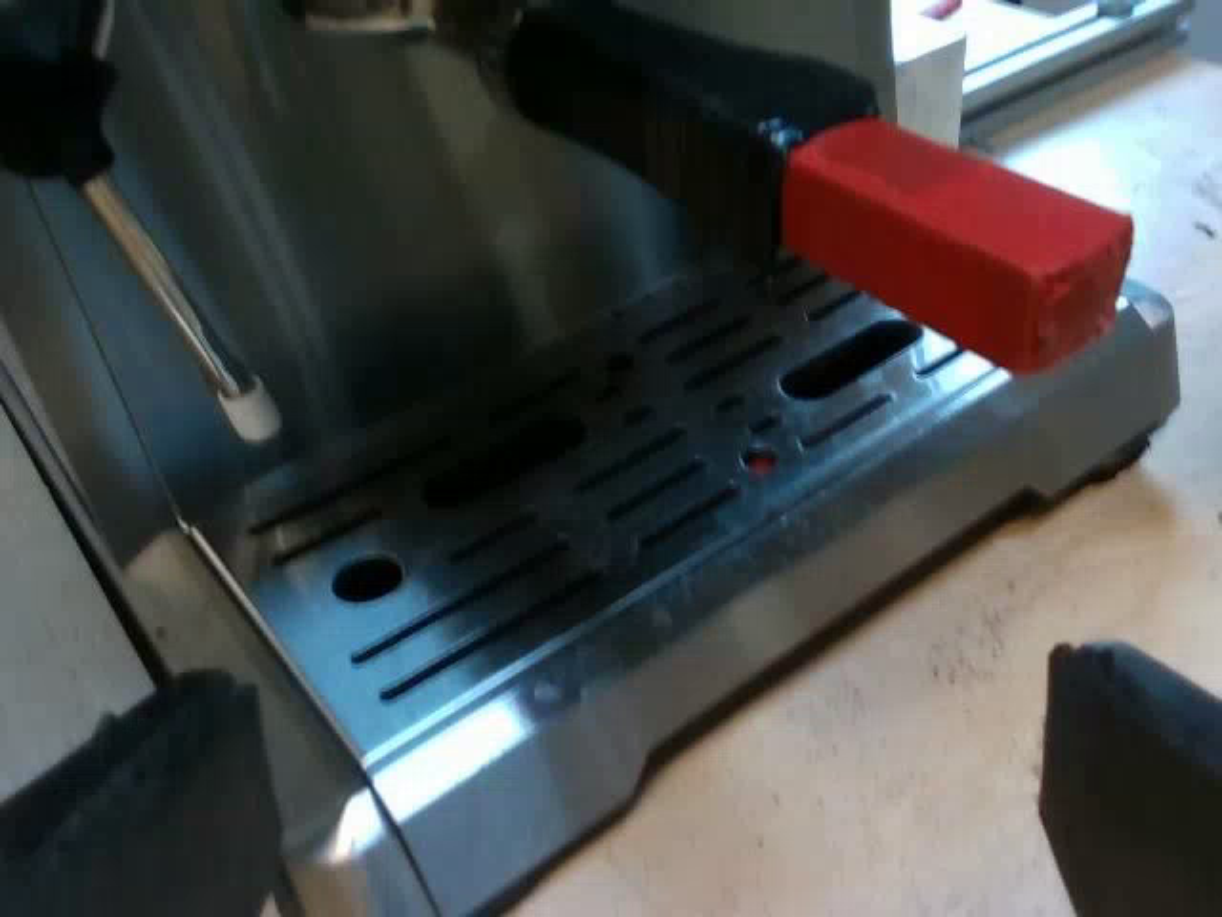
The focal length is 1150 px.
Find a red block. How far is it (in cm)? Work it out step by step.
Pixel: (999, 258)
Endpoints: (784, 181), (1113, 310)
Size in pixels = sqrt((1113 - 784)^2 + (310 - 181)^2) = 353 px
True size: about 4.8 cm
Depth = focal length * true size / size in pixels = 1150 * 4.8 / 353 = 15.6 cm
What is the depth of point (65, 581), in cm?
32.4
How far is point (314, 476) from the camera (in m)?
0.334
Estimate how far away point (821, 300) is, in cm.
39.3
